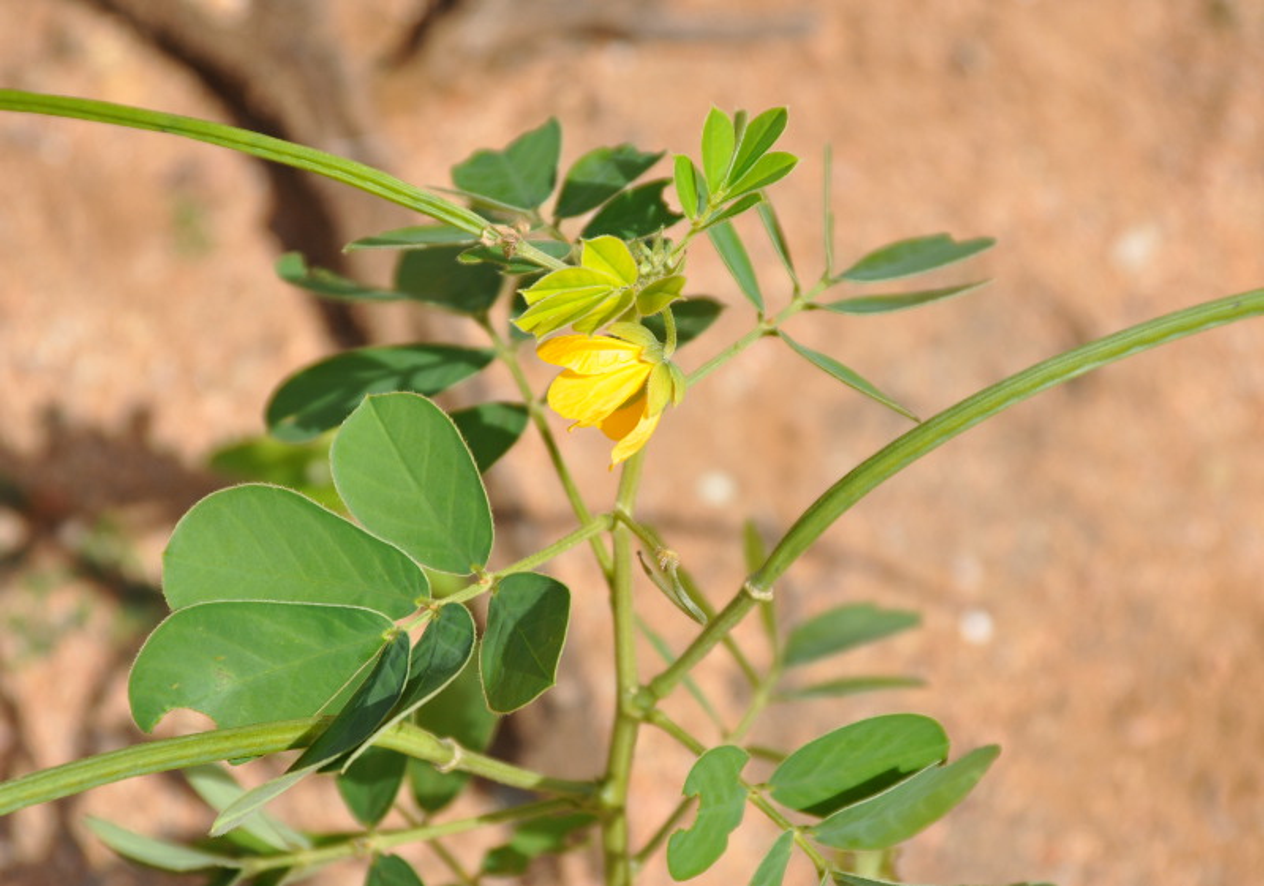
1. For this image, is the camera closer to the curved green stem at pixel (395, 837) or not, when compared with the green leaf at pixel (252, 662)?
no
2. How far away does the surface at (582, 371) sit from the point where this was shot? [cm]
~25.7 centimeters
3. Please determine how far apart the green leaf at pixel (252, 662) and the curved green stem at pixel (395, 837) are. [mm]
~65 millimeters
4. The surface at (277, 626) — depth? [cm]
~27.5 centimeters
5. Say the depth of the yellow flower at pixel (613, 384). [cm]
~25.9 centimeters
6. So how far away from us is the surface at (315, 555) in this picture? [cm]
~28.7 centimeters
